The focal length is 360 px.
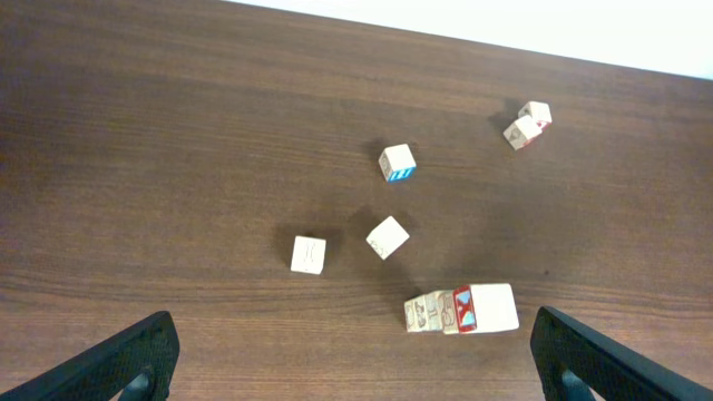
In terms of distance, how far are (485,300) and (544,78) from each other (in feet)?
1.545

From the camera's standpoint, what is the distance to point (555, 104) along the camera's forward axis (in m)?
0.554

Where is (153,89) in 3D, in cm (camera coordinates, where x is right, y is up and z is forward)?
(-24.4, 13.4, 42.9)

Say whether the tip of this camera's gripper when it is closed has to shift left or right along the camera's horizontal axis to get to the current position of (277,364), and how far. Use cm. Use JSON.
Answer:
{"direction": "left", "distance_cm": 7.4}

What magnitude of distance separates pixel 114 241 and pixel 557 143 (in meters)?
0.571

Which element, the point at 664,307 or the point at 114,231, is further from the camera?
the point at 664,307

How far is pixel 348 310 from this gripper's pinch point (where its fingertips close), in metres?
0.287

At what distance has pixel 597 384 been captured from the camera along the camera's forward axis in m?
0.071

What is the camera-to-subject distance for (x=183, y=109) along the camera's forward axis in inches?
16.77

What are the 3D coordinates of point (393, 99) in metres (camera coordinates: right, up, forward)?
(0.050, 0.139, 0.494)

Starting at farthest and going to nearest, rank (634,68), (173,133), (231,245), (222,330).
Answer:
(634,68)
(173,133)
(231,245)
(222,330)

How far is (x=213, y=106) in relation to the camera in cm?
43.5

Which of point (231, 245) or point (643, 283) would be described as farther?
point (643, 283)

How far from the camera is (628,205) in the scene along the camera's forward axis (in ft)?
1.647

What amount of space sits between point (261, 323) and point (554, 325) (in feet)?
1.024

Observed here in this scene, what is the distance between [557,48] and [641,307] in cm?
41.1

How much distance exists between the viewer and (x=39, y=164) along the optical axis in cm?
36.9

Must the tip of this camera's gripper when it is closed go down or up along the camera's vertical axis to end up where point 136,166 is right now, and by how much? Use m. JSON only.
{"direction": "up", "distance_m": 0.071}

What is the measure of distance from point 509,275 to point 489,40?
1.239 ft

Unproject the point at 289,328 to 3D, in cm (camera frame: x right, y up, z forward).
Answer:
(-6.7, -12.4, 35.4)

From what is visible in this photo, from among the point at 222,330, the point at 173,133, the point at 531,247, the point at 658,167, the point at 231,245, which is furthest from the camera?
the point at 658,167

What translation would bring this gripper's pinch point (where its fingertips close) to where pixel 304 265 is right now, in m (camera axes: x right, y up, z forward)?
(-0.050, -0.028, 0.255)

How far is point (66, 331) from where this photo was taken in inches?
12.45

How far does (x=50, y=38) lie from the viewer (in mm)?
430

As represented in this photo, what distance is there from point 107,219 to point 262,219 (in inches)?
5.96

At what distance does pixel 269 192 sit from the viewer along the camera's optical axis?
0.405 metres

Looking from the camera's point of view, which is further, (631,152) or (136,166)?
(631,152)
